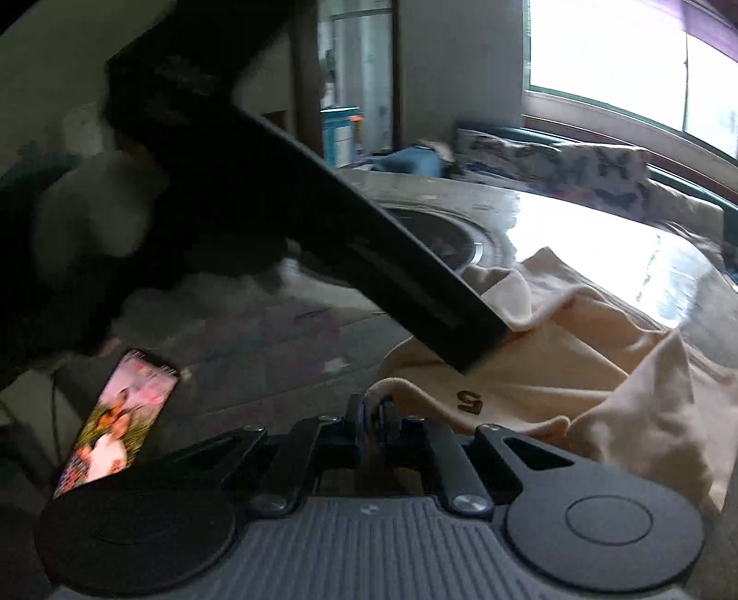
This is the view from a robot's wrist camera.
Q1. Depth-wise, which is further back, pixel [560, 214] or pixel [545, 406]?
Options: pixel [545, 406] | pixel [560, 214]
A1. pixel [560, 214]

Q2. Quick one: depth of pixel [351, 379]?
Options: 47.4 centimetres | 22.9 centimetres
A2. 22.9 centimetres

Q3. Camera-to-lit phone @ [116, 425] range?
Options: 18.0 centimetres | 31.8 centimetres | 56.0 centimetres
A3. 18.0 centimetres

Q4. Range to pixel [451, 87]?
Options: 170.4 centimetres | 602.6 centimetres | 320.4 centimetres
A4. 170.4 centimetres

